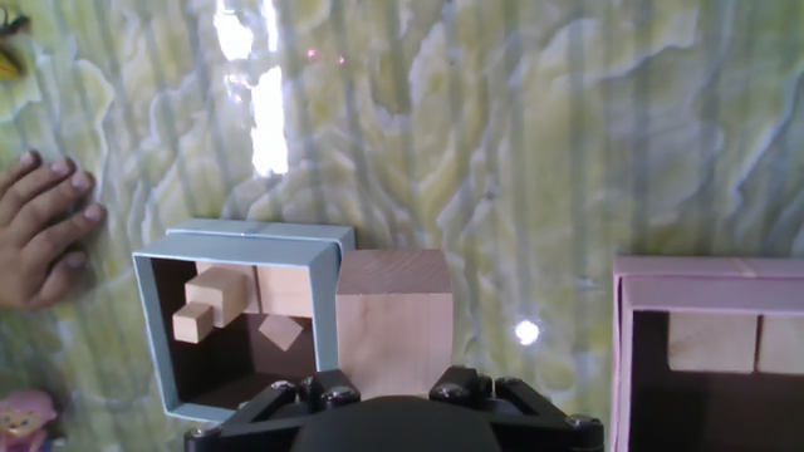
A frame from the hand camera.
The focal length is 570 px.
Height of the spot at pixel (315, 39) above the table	0 inches
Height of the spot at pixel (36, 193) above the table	1 inch
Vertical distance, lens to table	16 inches
